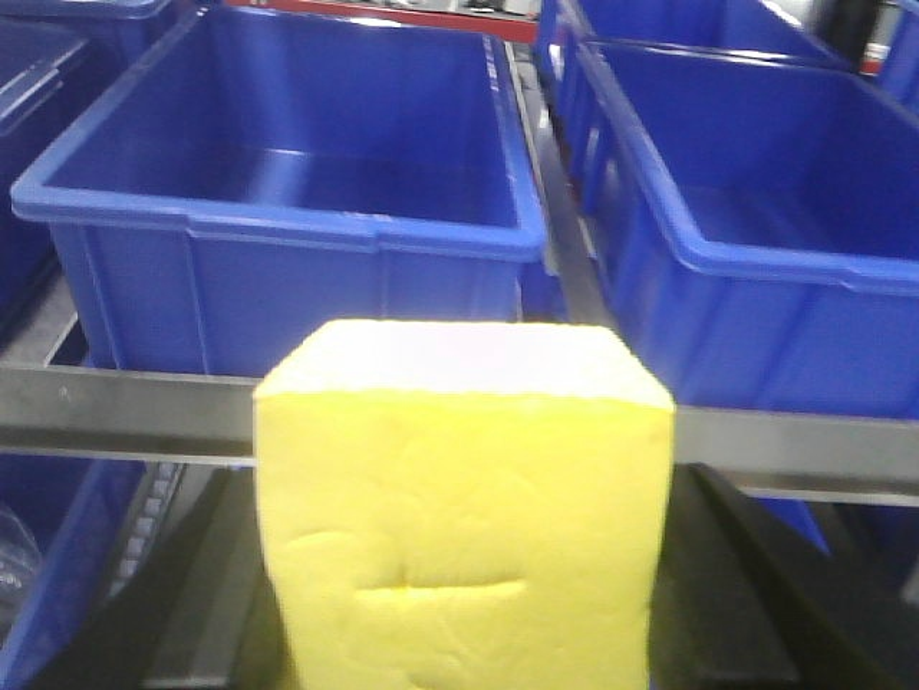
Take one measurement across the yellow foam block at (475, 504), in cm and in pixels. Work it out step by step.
Physical size ~ 4.9 cm
Opposite edges: (256, 504), (666, 504)
Size in the image = 666 - 256 = 410 px
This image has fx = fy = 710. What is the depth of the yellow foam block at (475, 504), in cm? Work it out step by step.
Distance from the camera = focal length * physical size / size in the image = 710 * 4.9 / 410 = 8.5 cm
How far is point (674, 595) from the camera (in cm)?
8.7
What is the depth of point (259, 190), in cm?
86.2
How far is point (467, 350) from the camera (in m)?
0.092
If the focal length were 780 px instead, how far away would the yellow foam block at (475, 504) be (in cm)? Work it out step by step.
Distance from the camera = focal length * physical size / size in the image = 780 * 4.9 / 410 = 9.3 cm
